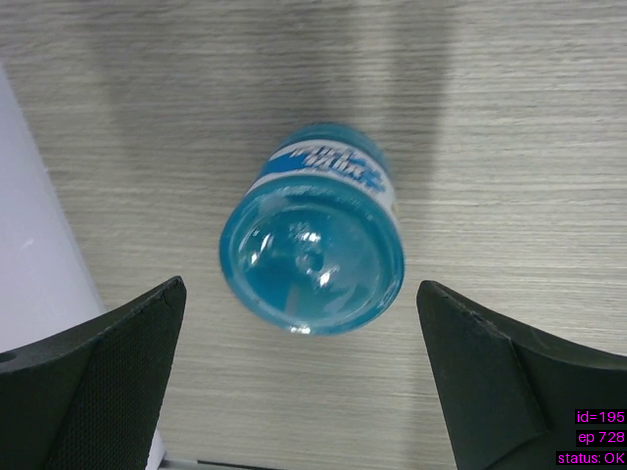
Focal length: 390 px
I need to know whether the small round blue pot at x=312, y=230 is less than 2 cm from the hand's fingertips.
no

